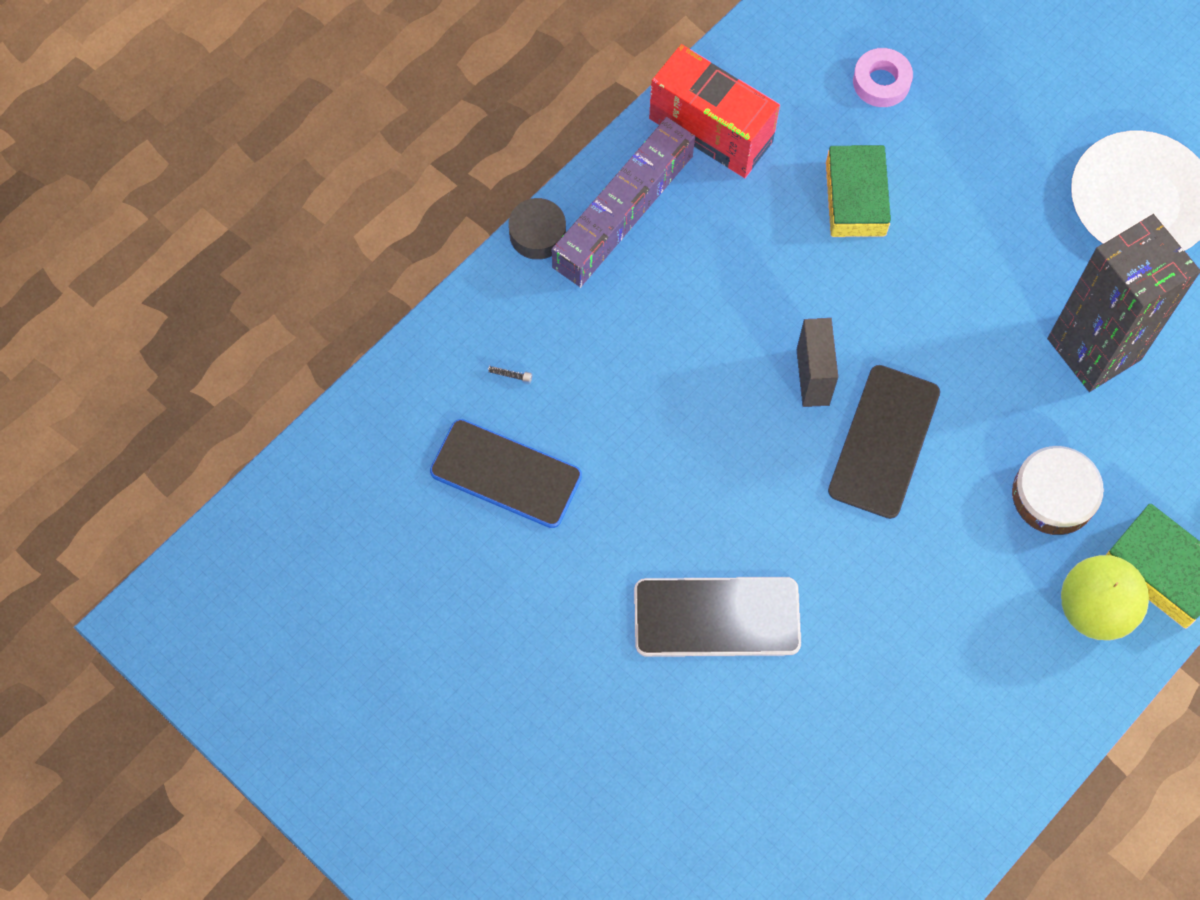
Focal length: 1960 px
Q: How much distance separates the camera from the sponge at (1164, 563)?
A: around 1.91 metres
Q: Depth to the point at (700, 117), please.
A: around 2.05 metres
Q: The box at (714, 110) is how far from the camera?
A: around 2.03 metres
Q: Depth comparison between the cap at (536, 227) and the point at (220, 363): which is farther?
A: the point at (220, 363)
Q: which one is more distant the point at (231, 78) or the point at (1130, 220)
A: the point at (231, 78)
